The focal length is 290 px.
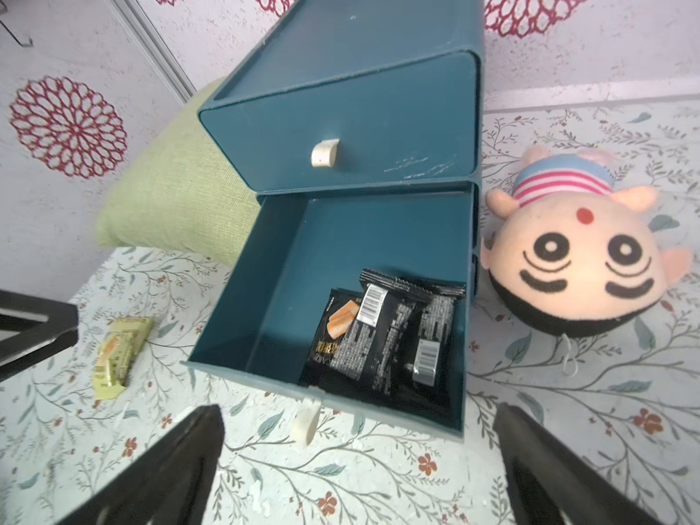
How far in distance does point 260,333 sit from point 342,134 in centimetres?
17.9

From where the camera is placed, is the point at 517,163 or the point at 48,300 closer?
the point at 48,300

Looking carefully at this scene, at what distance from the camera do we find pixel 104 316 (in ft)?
1.627

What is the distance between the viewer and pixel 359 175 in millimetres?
214

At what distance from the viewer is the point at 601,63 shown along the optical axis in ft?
1.325

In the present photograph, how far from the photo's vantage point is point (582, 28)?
1.261ft

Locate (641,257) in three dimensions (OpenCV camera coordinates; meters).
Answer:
(0.199, -0.003, 0.194)

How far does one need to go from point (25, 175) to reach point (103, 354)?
0.394m

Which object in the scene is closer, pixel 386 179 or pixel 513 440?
pixel 513 440

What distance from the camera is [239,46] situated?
1.985 ft

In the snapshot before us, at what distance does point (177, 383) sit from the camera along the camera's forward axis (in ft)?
1.216

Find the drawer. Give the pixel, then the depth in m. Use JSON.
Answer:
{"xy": [231, 292], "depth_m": 0.242}

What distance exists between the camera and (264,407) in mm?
316

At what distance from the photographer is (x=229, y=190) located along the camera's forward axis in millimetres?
360

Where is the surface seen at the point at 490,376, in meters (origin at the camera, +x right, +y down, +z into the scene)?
(0.126, 0.095, 0.260)

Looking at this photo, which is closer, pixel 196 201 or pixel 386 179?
pixel 386 179

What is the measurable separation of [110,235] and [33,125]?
268 millimetres

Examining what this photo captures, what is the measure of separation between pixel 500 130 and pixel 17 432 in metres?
0.788
